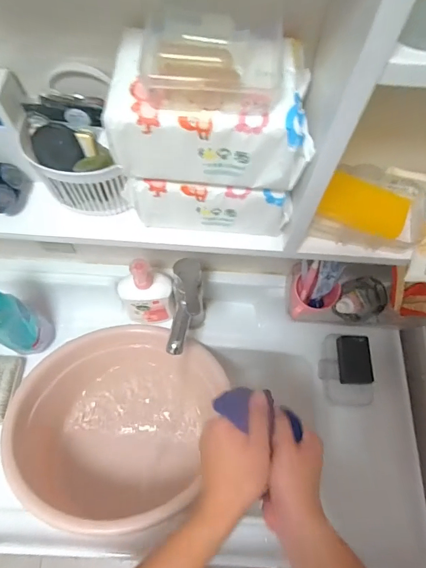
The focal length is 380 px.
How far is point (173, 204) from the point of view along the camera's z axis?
0.389 meters

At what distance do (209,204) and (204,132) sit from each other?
0.331 ft

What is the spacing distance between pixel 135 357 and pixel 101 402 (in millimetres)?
108

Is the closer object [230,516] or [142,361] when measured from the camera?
[230,516]

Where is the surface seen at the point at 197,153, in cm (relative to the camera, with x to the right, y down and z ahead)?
(-1.2, -10.6, 31.3)

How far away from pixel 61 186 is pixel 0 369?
1.429ft

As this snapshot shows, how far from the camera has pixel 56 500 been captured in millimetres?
654

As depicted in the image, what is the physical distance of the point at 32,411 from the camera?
0.620 m

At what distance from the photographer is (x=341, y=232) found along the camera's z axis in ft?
1.399

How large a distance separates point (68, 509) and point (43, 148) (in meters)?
0.596

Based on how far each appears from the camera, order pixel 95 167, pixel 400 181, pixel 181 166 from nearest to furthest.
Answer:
1. pixel 181 166
2. pixel 95 167
3. pixel 400 181

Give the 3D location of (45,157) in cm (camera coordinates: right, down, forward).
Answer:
(-16.8, -12.7, 38.6)

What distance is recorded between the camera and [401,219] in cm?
41.3

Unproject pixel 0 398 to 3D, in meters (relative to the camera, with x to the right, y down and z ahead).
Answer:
(-0.365, 0.196, 0.661)

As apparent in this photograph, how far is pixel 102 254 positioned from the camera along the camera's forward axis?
0.717 metres

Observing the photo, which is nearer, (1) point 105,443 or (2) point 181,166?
(2) point 181,166

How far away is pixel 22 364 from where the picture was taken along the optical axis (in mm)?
718

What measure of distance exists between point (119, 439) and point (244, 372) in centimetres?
27.4

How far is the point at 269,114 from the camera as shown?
0.922 feet

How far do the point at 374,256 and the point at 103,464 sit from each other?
1.950 feet

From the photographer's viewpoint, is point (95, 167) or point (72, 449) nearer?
point (95, 167)

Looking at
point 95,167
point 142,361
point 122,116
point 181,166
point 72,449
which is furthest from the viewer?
point 142,361

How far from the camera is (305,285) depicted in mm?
663
